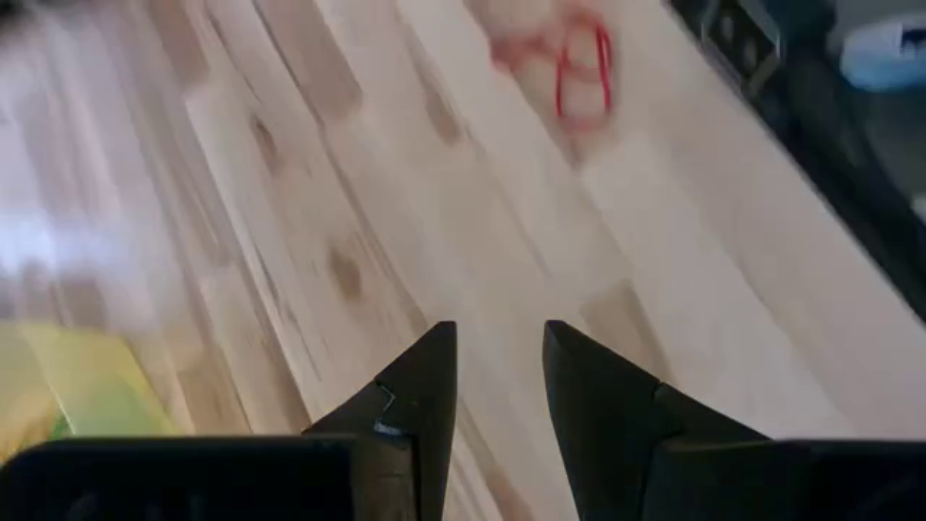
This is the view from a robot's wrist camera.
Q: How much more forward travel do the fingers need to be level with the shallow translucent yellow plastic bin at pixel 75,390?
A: 14.7 centimetres along the approach axis.
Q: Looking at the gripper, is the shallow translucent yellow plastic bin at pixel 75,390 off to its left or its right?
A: left
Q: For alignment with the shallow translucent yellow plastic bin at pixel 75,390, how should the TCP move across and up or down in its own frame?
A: The gripper should go 25.4 centimetres to the left and 11.6 centimetres down.
